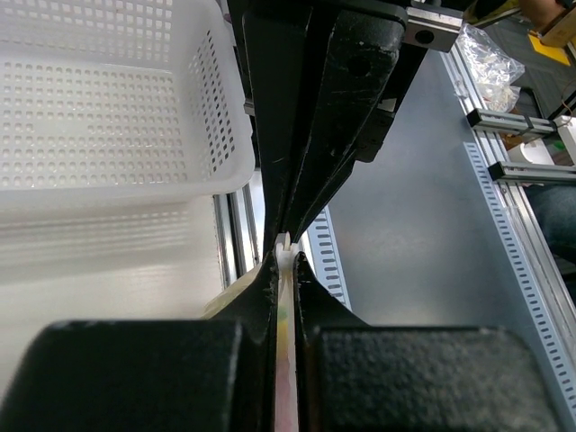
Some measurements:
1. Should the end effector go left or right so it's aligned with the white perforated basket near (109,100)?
left
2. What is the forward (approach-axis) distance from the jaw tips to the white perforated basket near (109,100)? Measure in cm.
around 29.9 cm
